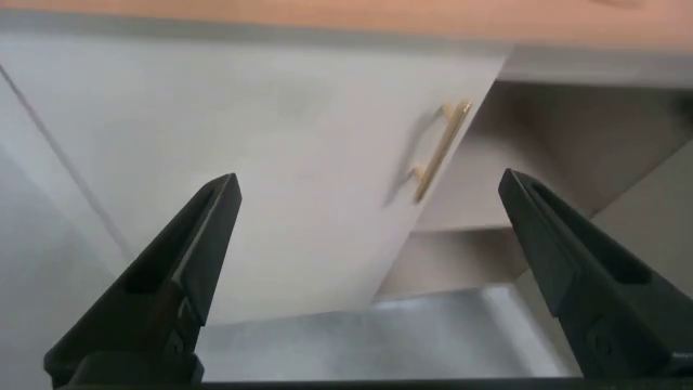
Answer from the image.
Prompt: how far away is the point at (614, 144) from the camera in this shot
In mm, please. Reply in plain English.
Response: The point at (614, 144) sits 602 millimeters from the camera.

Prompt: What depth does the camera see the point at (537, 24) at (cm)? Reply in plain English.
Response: The point at (537, 24) sits 25.2 centimeters from the camera.

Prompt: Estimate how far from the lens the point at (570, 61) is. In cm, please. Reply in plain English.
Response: Relative to the camera, the point at (570, 61) sits at a depth of 30.1 centimeters.

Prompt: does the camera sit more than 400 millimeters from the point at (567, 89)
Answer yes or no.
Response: yes

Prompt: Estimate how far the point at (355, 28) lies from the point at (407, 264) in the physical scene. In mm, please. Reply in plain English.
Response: The distance from the point at (407, 264) to the point at (355, 28) is 650 millimeters.

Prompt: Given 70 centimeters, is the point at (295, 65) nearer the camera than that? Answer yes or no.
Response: yes

